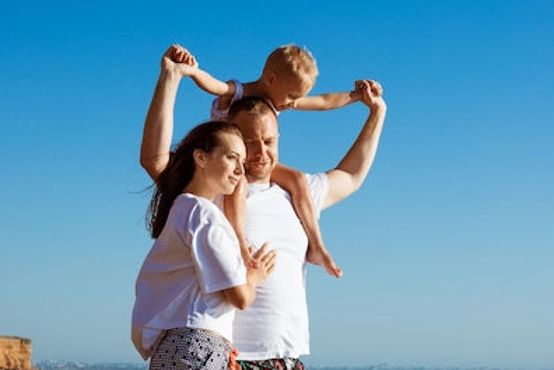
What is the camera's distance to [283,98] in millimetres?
3089

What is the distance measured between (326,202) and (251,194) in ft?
1.03

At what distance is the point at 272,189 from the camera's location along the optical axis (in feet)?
9.35

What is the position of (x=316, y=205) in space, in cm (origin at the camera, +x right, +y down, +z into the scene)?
(12, 6, 295)

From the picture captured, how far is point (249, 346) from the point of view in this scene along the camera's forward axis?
2640 millimetres

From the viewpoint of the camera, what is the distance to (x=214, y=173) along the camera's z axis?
2.58 metres

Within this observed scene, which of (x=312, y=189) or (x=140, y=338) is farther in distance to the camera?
(x=312, y=189)

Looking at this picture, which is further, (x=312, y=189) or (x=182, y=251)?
(x=312, y=189)

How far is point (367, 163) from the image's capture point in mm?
3184

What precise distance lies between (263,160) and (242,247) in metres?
0.33

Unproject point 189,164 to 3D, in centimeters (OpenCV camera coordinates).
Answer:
(-24, -6, 264)

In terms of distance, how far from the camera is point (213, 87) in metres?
2.97

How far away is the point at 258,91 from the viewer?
3093 millimetres

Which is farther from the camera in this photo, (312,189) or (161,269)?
(312,189)

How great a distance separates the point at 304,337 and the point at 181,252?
489 mm

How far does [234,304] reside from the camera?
246 cm

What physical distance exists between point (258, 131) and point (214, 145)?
0.88 ft

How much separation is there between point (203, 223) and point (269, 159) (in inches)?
17.6

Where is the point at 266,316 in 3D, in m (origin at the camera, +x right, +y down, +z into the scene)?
(-0.03, 0.36, 2.67)

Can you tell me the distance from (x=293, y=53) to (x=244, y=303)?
97 centimetres

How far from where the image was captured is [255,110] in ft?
9.32
